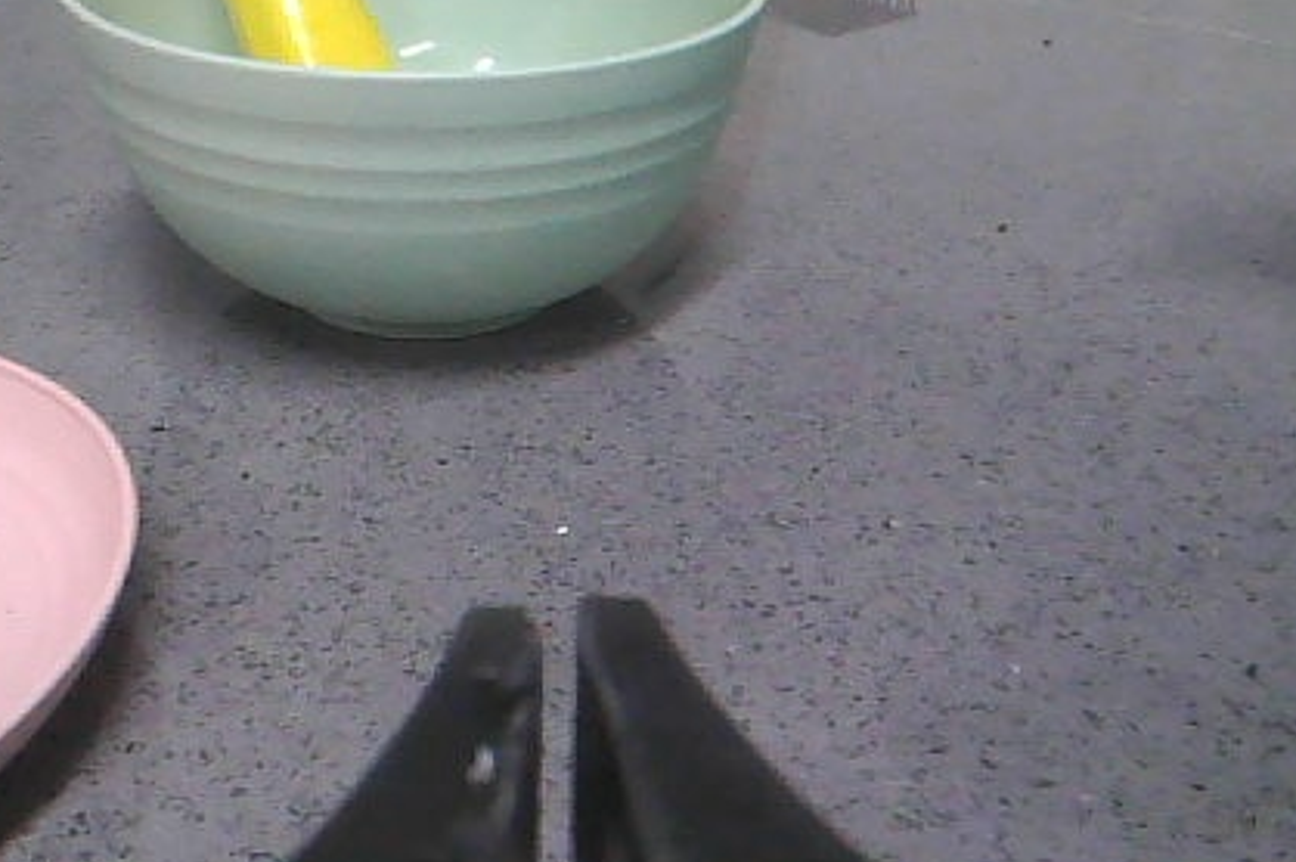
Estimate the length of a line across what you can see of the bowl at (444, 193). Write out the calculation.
Actual size ≈ 15.8 cm
Opposite edges: (106, 116), (723, 116)
Size in pixels = 723 - 106 = 617 px
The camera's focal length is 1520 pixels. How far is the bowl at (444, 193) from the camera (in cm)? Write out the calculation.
Depth = focal length * actual size / size in pixels = 1520 * 15.8 / 617 = 38.9 cm
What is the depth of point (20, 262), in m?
0.474
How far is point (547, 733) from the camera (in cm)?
10.3
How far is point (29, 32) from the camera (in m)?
0.683
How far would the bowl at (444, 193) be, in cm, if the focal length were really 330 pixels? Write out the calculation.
Depth = focal length * actual size / size in pixels = 330 * 15.8 / 617 = 8.5 cm
